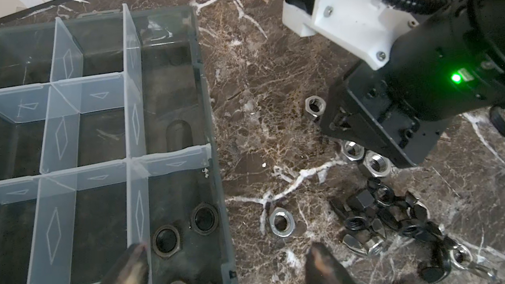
hand lateral shift for the containers near column 61, row 134 (m): left by 0.140
gripper tip distance to the organiser box near column 220, row 200 (m): 0.102
camera range to the containers near column 61, row 134 (m): 0.227
